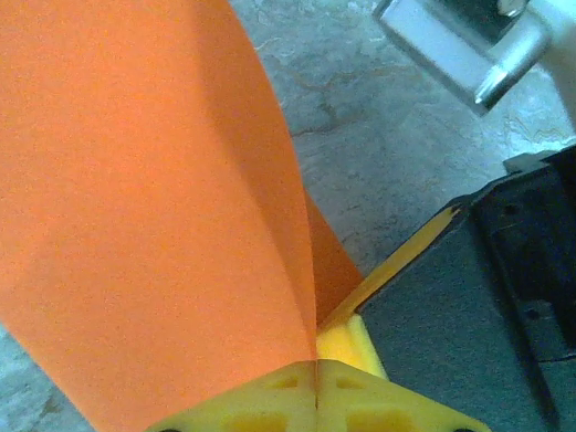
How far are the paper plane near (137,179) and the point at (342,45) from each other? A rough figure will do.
96 millimeters.
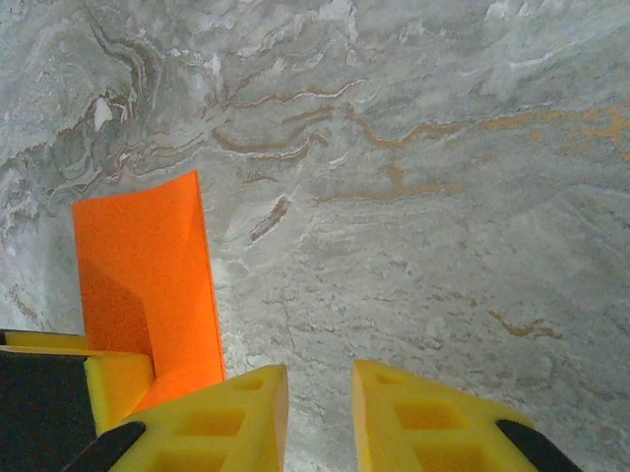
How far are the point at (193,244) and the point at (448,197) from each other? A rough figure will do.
114 millimeters.
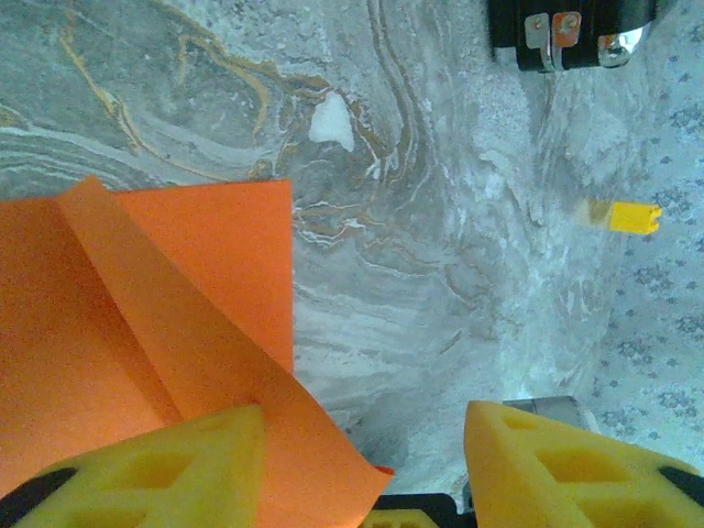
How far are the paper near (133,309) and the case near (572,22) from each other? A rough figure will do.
199 millimeters.
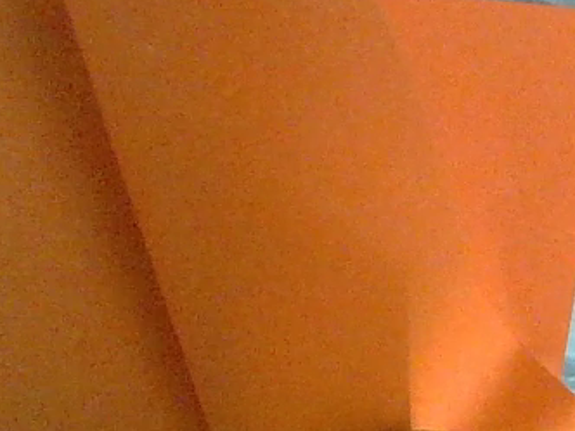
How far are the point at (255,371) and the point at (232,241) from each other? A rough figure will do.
15 millimeters.
